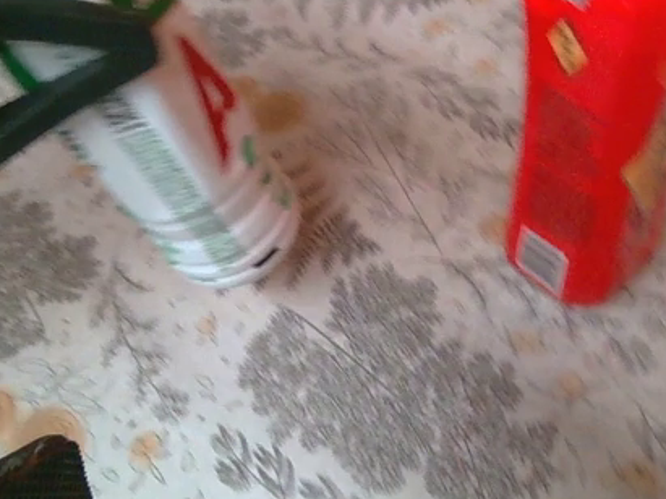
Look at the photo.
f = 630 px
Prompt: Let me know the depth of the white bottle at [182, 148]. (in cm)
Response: ~22.3 cm

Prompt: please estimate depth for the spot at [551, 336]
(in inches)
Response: ~11.4 in

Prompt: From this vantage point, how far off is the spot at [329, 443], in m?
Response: ~0.281 m

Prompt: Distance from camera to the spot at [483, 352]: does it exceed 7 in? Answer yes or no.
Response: yes

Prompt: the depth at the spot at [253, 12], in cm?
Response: ~49.7 cm

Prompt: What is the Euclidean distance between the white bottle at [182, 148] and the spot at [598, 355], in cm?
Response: ~20.1 cm

